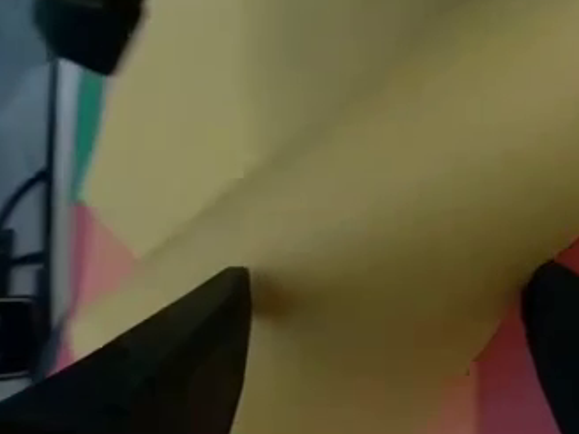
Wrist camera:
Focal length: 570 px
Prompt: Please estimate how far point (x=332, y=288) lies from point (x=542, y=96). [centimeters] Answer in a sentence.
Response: As the crow flies, point (x=332, y=288) to point (x=542, y=96) is 6.1 centimeters.

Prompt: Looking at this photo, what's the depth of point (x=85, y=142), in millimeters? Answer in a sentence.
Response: From where the picture was taken, point (x=85, y=142) is about 337 millimeters away.

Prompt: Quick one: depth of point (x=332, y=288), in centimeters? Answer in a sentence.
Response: The z-distance from the camera to point (x=332, y=288) is 12.6 centimeters.

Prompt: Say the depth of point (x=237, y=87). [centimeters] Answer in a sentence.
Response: From the lens, point (x=237, y=87) is about 22.6 centimeters away.

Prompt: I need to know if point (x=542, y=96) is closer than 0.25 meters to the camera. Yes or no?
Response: Yes

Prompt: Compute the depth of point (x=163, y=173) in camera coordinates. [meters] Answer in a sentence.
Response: Seen from the camera, point (x=163, y=173) lies at a depth of 0.260 meters.

